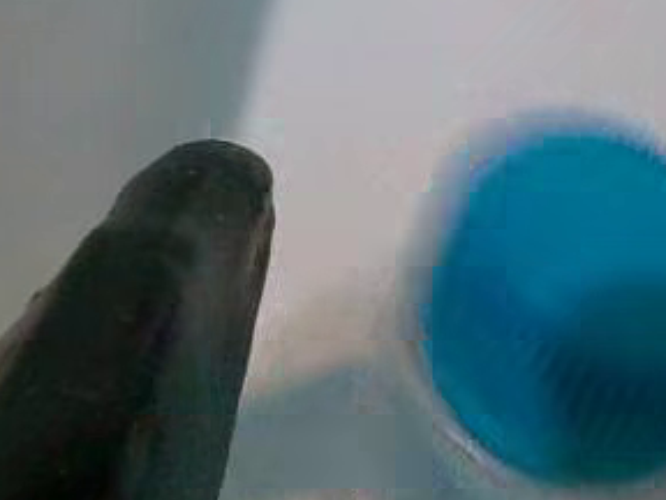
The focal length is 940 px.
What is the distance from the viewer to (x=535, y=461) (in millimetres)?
84

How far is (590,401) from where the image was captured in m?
0.080

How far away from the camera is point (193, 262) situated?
78 mm

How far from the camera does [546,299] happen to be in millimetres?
79

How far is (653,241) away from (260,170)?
0.130ft

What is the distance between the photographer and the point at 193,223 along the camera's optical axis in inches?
3.22

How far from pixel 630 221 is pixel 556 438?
0.065 feet

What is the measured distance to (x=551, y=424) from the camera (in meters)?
0.081

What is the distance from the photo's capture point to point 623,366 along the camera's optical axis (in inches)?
3.09

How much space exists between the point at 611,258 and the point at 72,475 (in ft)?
0.148

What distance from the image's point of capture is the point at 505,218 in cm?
8.3

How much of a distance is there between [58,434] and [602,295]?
0.043 metres

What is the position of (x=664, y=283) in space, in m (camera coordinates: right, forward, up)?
(0.028, 0.078, -0.003)

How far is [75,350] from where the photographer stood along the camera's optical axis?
0.225 ft

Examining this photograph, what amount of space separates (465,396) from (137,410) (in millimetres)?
33

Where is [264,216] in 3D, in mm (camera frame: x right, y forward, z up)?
(-7, 95, 4)

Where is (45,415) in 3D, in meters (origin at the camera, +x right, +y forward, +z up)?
(-0.019, 0.065, -0.011)
